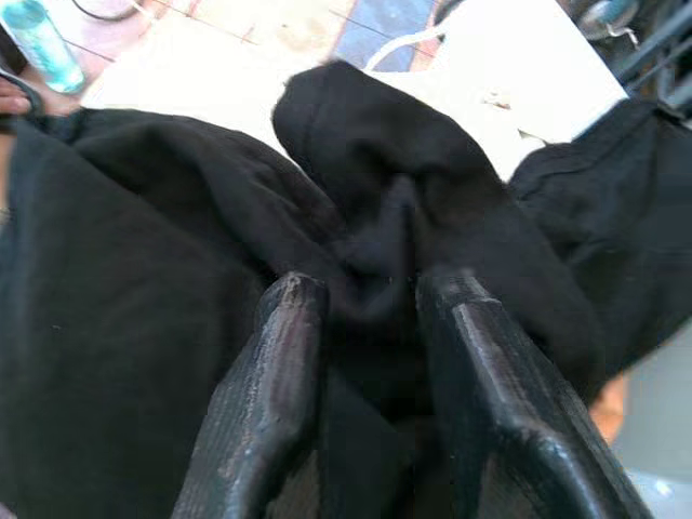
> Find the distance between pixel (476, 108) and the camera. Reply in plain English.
The z-distance from the camera to pixel (476, 108) is 256 mm.
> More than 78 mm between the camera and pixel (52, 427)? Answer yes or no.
Yes.
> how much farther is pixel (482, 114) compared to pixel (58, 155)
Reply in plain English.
The front-to-back separation from pixel (58, 155) back to pixel (482, 114) is 131 mm.
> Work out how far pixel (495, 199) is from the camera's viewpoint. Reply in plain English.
The z-distance from the camera to pixel (495, 199) is 139 mm.
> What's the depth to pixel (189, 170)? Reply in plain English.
Pixel (189, 170) lies at roughly 133 mm from the camera.
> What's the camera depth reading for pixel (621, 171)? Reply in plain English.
Seen from the camera, pixel (621, 171) lies at a depth of 215 mm.
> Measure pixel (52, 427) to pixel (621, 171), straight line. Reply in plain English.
From pixel (52, 427) to pixel (621, 171) it is 247 mm.
